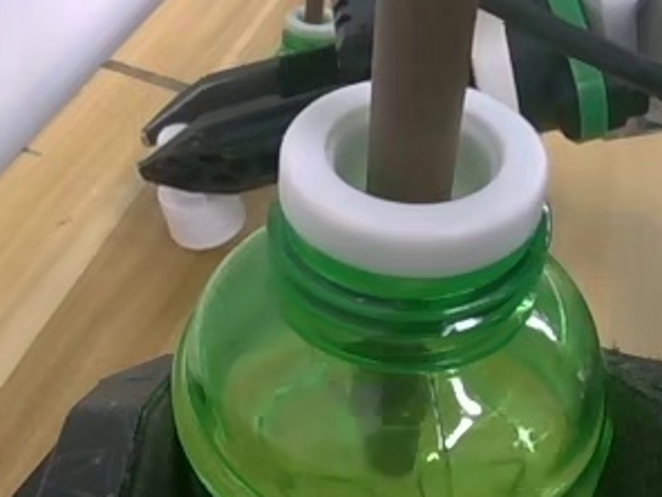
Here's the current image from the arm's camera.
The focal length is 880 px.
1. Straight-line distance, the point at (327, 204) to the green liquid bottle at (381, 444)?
0.021 m
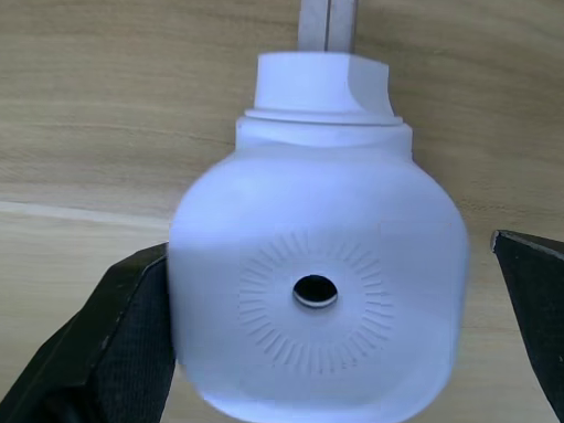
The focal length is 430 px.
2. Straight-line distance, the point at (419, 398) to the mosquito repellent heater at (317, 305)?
0.027 m
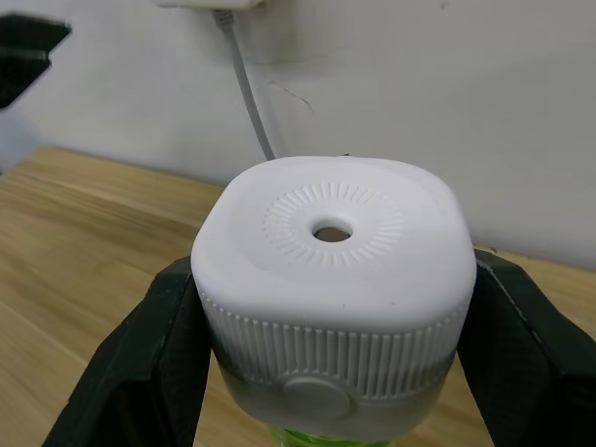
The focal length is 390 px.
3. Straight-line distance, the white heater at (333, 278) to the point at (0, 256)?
0.459 m
